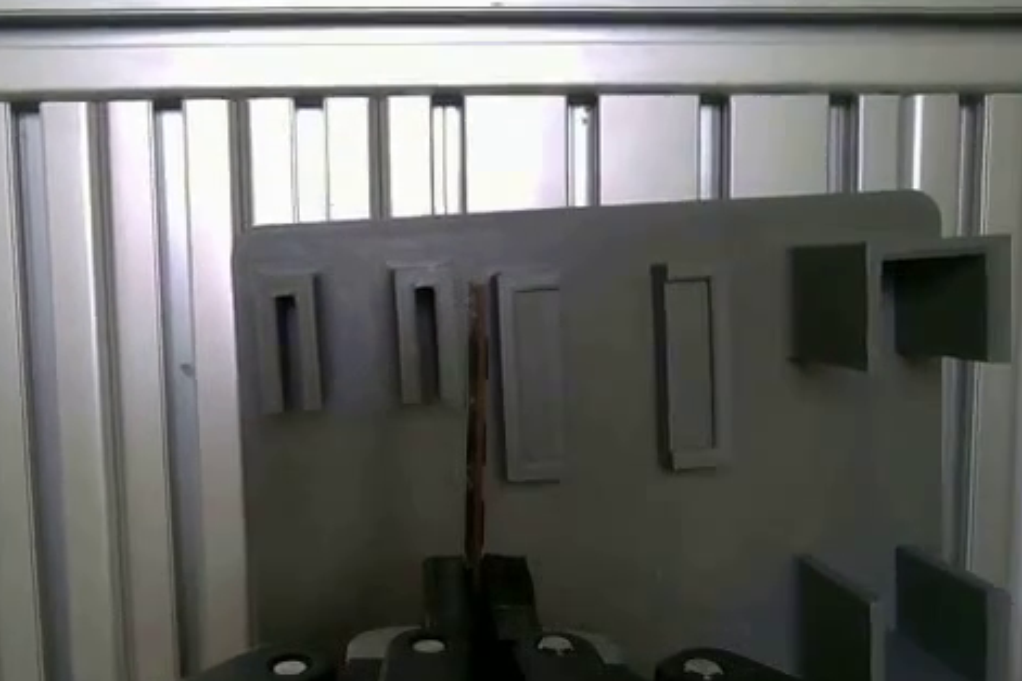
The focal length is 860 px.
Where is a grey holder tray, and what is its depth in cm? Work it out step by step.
Location: (714, 387)
Opposite edges: (244, 454), (940, 454)
Apparent size = 940 - 244 = 696 px
Actual size ≈ 20.8 cm
Depth = focal length · actual size / apparent size = 860 · 20.8 / 696 = 25.7 cm
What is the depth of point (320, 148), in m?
0.25
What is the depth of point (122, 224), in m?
0.24
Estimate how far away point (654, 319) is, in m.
0.25
